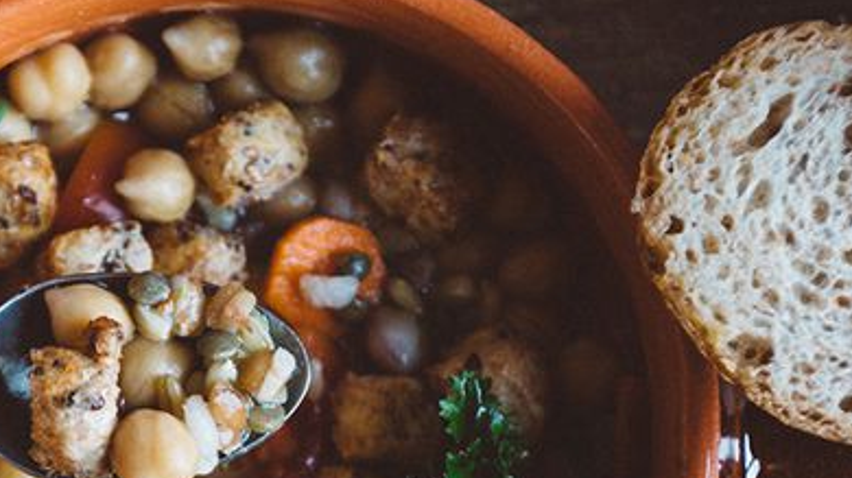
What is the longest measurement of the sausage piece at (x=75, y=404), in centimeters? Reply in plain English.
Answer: The longest measurement of the sausage piece at (x=75, y=404) is around 2.3 cm.
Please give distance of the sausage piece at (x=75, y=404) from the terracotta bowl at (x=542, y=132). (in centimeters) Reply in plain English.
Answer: The distance separating the sausage piece at (x=75, y=404) and the terracotta bowl at (x=542, y=132) is roughly 7.8 cm.
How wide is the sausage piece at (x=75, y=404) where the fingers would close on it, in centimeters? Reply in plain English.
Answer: The breadth of the sausage piece at (x=75, y=404) is about 1.3 cm.
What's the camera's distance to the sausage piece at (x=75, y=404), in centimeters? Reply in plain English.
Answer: The sausage piece at (x=75, y=404) sits 39.5 cm from the camera.
